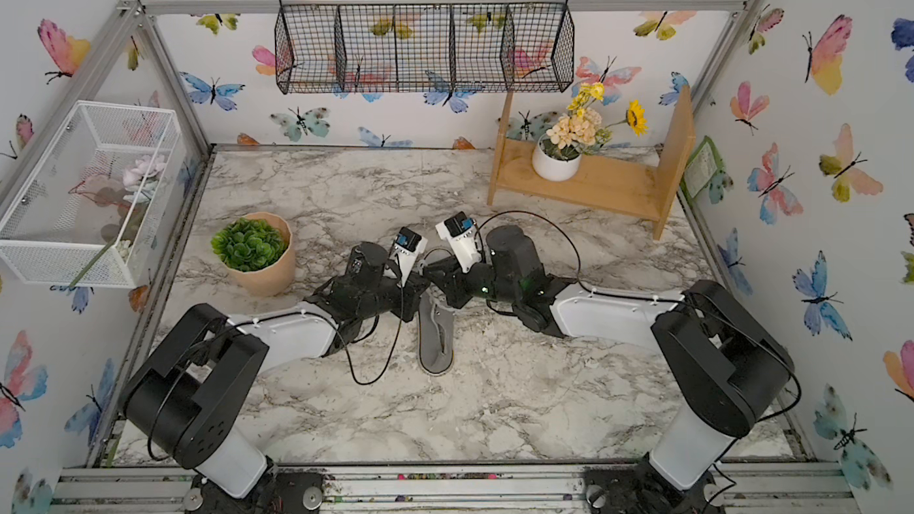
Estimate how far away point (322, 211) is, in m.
1.115
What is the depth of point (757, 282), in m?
0.997
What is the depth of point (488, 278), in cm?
77.5
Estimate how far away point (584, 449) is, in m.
0.804
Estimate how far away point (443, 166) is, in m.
1.203
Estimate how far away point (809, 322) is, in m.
0.847
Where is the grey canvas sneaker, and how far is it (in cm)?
(436, 324), 89.2 cm
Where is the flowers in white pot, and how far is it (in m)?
(581, 130), 0.924 m
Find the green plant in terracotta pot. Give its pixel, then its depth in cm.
(258, 247), 90.5 cm
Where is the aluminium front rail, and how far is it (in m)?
(77, 501), 0.763 m
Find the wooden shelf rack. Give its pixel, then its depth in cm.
(645, 185), 106.5 cm
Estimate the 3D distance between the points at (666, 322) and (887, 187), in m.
0.485
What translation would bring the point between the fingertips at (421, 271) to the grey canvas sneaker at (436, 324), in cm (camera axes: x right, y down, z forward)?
2.6, 9.8, 1.4
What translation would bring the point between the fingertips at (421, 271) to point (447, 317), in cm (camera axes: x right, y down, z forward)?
4.7, 8.8, 2.0
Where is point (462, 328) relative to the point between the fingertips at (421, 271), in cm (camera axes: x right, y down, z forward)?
7.9, 11.8, 5.7
